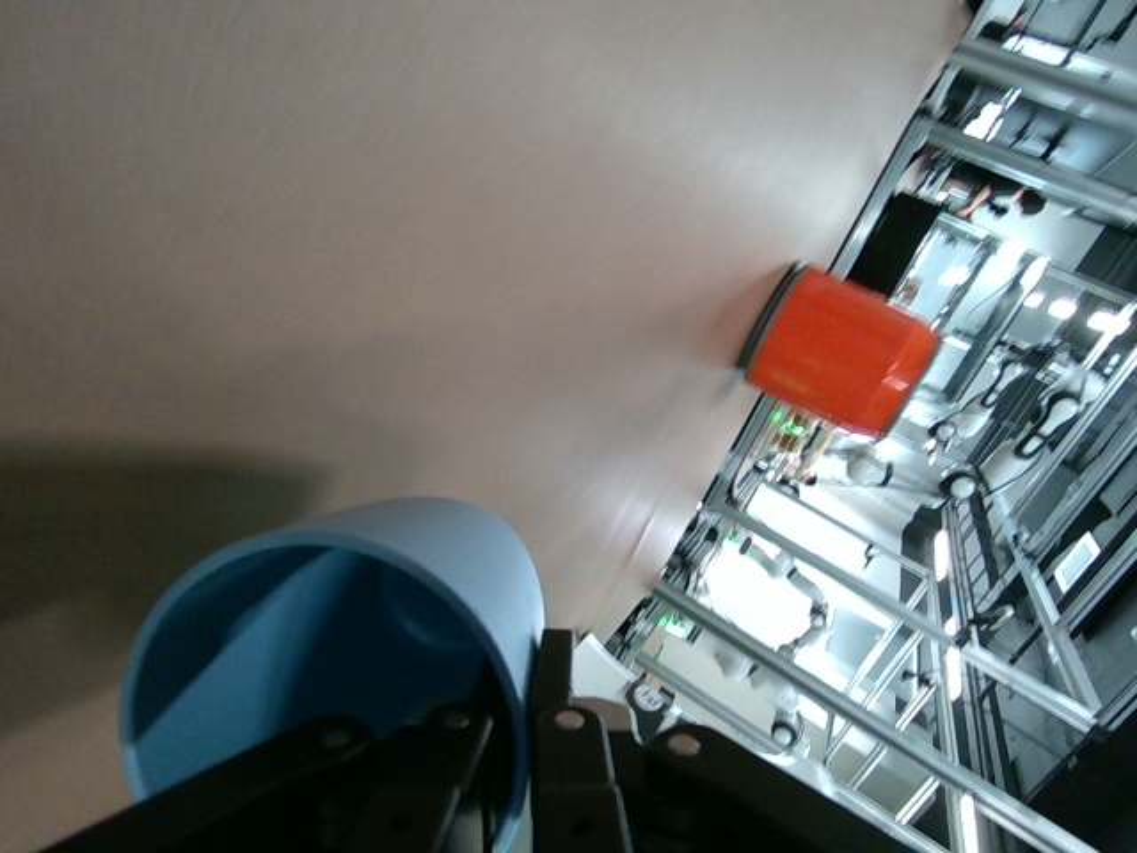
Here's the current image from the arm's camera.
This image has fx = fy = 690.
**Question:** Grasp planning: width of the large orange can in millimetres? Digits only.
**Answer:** 189

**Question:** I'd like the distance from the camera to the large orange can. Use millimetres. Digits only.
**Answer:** 847

